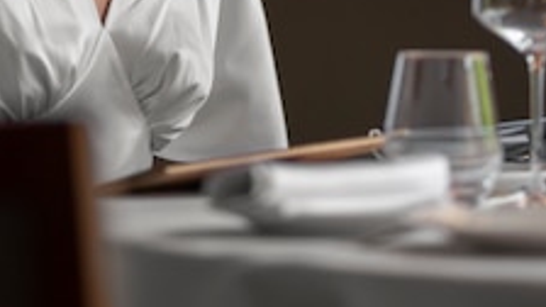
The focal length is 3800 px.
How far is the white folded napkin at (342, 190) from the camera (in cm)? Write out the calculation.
Edges: (212, 204), (451, 191)
Physical span: about 14.6 cm
Span in the image = sqrt((451 - 212)^2 + (204 - 191)^2) = 239 px
Distance = focal length * physical span / span in the image = 3800 * 14.6 / 239 = 232.1 cm
